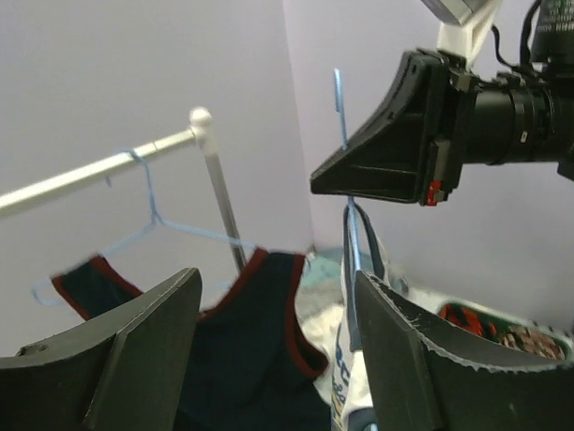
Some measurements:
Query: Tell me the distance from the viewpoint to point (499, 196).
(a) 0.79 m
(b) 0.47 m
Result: (a) 0.79 m
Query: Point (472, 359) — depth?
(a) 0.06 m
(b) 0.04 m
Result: (a) 0.06 m
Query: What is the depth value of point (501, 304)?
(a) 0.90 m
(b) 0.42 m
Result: (a) 0.90 m
